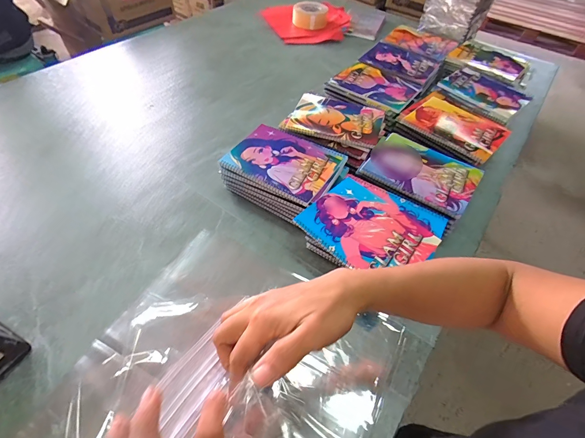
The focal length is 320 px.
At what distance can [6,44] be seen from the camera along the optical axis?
60.82 inches

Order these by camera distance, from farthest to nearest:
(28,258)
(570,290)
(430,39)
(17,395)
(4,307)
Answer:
1. (430,39)
2. (28,258)
3. (4,307)
4. (17,395)
5. (570,290)

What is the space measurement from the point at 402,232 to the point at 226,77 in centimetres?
70.3

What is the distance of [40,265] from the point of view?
0.55m

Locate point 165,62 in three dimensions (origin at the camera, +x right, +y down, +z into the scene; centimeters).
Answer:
(-42.4, -52.6, 107.0)

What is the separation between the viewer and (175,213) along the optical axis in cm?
63.0

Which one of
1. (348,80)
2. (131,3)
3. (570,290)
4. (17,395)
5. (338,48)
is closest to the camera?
(570,290)

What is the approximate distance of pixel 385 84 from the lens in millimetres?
834

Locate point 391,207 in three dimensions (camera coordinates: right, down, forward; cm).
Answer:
(17.4, -1.9, 55.7)

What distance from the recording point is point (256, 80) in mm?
913

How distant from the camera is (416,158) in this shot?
0.64m

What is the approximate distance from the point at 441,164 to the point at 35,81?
1.12 meters

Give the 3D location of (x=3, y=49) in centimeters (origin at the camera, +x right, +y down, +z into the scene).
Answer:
(-139.5, -82.1, 154.5)

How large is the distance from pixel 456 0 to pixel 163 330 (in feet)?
4.18

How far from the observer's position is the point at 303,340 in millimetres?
219

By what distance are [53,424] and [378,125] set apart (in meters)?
0.78

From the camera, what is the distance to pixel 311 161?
0.62 m

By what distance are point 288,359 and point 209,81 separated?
2.932ft

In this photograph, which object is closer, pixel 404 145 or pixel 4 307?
pixel 4 307

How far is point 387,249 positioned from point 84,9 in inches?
82.91

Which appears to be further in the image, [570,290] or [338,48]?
[338,48]

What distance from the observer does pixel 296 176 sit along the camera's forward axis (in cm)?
59.7

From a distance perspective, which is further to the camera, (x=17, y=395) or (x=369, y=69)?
(x=369, y=69)
